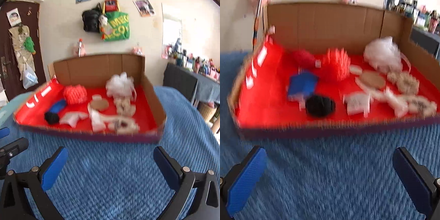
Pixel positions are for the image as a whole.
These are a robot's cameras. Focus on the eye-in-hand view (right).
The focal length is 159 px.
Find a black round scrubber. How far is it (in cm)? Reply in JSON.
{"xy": [320, 105], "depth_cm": 20.3}
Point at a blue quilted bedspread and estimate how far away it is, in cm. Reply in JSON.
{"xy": [330, 183], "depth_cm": 15.0}
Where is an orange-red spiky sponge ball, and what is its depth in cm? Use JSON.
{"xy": [338, 63], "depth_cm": 24.7}
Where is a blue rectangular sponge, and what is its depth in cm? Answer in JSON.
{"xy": [303, 86], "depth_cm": 24.5}
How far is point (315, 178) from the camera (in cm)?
15.3
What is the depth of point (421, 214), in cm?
11.9
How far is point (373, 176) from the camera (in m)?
0.159
